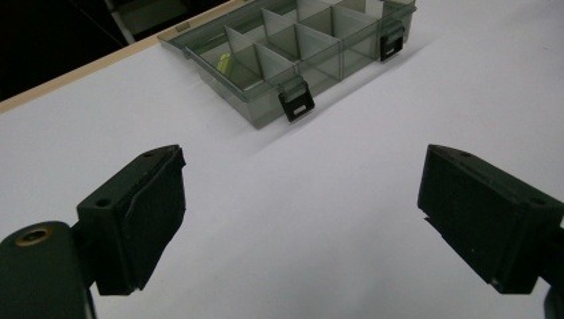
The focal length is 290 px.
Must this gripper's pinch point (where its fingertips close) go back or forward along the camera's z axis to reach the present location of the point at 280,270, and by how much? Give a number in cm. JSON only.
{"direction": "forward", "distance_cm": 4.7}

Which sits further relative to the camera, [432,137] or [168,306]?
[432,137]

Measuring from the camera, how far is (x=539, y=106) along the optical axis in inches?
8.34

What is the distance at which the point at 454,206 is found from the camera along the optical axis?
85 millimetres

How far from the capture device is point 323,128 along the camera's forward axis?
0.762ft

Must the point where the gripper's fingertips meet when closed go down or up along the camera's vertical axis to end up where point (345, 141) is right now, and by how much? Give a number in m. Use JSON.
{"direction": "up", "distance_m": 0.020}

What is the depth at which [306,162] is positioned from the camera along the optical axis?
21.0 centimetres

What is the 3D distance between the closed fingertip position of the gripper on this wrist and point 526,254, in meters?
0.067

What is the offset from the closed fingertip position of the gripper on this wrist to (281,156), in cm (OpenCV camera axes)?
(-1.0, -0.9, 10.6)

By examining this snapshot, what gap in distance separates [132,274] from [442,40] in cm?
33.7

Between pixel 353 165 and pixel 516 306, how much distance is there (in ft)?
0.363

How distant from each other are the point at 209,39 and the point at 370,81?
0.571ft

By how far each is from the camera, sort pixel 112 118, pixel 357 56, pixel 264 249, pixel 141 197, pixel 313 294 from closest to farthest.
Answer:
pixel 141 197 < pixel 313 294 < pixel 264 249 < pixel 357 56 < pixel 112 118

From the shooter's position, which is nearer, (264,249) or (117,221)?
(117,221)

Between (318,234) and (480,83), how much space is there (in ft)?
0.640

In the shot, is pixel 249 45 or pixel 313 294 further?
pixel 249 45

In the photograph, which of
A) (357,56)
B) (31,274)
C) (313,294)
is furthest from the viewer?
(357,56)

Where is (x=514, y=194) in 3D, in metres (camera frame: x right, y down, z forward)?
(0.056, 0.009, 0.068)

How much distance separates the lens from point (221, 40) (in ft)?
1.035

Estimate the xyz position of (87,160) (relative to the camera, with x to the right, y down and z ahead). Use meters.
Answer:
(-0.170, 0.001, 0.250)

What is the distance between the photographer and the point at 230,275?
16.1 centimetres

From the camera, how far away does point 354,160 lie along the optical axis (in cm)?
20.4

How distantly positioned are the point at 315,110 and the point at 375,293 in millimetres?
152

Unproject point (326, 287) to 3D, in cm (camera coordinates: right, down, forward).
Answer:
(2.4, 6.7, 14.9)

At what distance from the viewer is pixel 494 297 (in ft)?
0.443

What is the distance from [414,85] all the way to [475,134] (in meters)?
0.071

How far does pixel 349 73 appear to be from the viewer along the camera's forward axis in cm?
27.4
